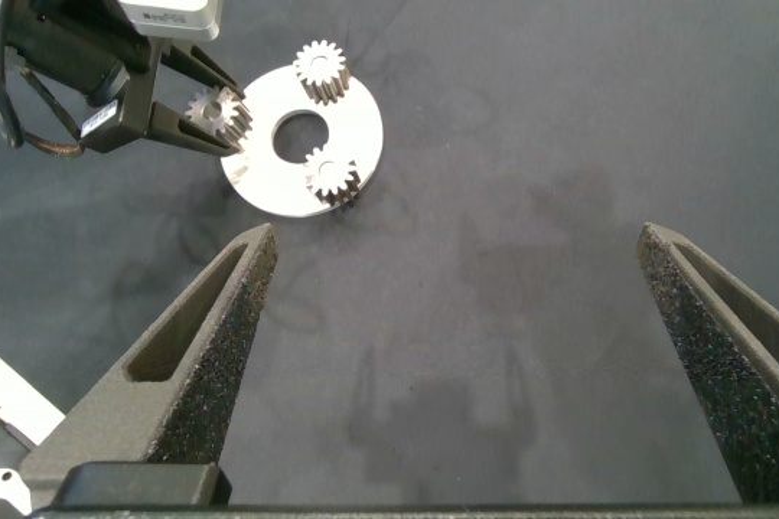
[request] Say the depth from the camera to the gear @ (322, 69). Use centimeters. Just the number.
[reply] 36.8
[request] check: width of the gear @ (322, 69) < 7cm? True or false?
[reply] True
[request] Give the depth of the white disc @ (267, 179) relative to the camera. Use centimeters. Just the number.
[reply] 38.3
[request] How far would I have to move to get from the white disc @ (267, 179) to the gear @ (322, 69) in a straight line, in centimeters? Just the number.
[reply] 9.8
